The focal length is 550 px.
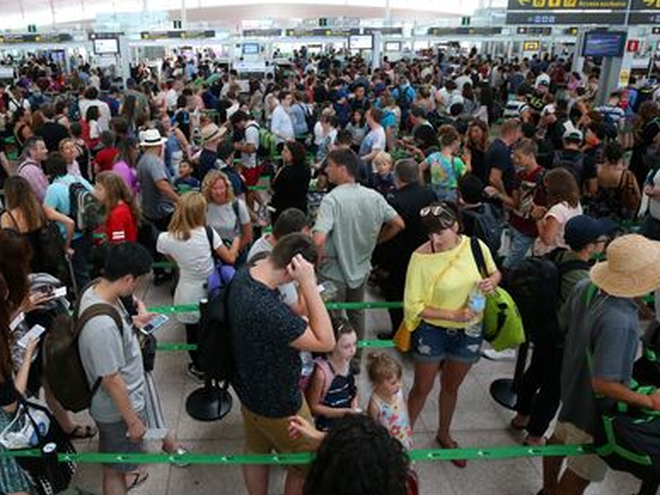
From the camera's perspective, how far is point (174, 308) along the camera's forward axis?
3873 mm

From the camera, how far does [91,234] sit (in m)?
5.24

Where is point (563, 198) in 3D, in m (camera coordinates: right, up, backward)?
(1.74, 0.37, -4.38)

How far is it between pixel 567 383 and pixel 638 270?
73 centimetres

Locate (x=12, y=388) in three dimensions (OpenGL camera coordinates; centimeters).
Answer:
(-150, -66, -246)

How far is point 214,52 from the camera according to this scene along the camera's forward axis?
34017 mm

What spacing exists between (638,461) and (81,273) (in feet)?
16.1

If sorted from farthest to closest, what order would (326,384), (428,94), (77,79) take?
1. (77,79)
2. (428,94)
3. (326,384)

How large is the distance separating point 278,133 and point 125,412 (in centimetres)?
661

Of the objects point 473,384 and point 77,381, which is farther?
point 473,384

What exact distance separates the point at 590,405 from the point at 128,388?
7.68 feet

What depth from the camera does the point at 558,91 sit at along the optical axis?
540 inches

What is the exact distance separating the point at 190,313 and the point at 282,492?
1407mm

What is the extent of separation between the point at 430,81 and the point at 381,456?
1530cm

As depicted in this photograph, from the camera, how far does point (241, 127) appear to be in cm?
764

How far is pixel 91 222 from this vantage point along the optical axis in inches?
198

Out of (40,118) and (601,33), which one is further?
(601,33)

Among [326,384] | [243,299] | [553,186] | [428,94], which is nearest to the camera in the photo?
[243,299]

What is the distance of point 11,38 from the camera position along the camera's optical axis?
56.8ft

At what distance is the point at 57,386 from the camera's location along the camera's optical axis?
2.63 meters

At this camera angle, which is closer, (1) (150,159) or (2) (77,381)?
(2) (77,381)

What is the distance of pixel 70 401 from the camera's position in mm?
2690

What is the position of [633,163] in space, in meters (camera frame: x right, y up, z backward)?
(4.28, 1.21, -8.35)
